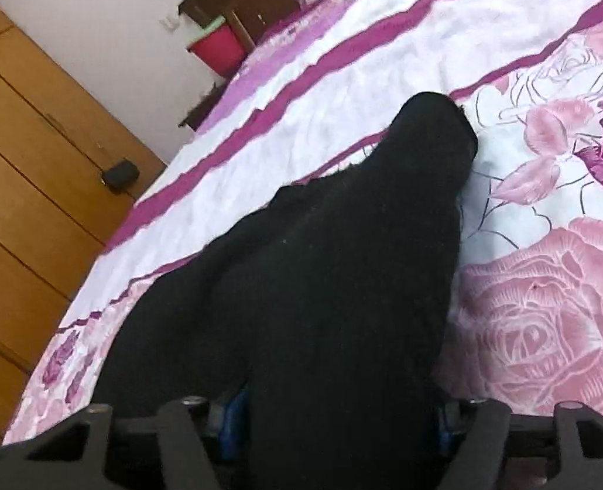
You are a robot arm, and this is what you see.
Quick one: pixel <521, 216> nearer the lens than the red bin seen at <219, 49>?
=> yes
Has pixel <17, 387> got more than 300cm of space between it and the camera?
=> no
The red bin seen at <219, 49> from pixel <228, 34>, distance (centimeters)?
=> 9cm
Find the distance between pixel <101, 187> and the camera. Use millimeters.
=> 2412mm
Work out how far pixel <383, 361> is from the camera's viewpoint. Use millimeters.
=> 106mm
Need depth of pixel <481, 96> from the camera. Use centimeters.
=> 25cm
